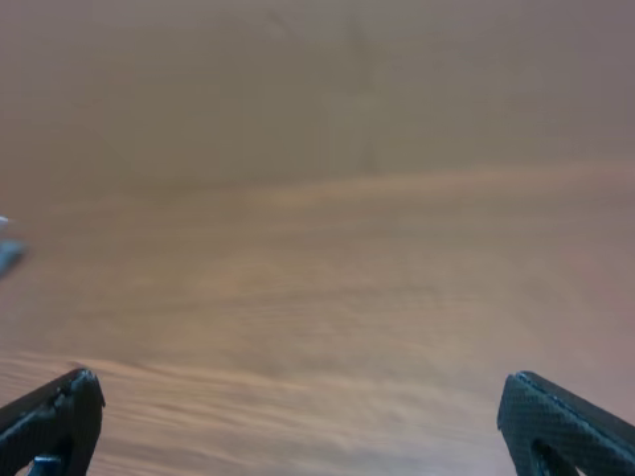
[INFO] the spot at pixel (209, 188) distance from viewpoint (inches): 28.2
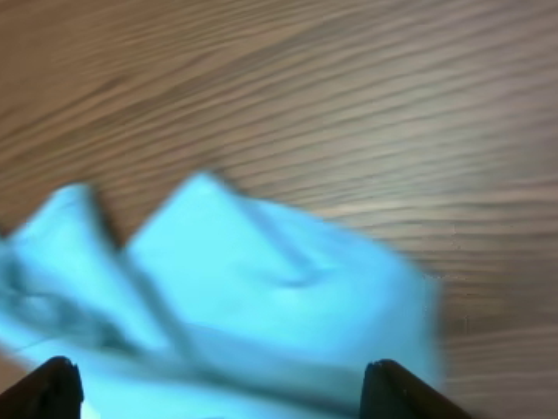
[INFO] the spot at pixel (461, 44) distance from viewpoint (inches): 12.0
